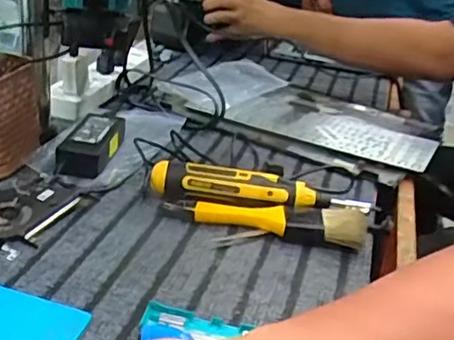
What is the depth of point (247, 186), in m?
0.552
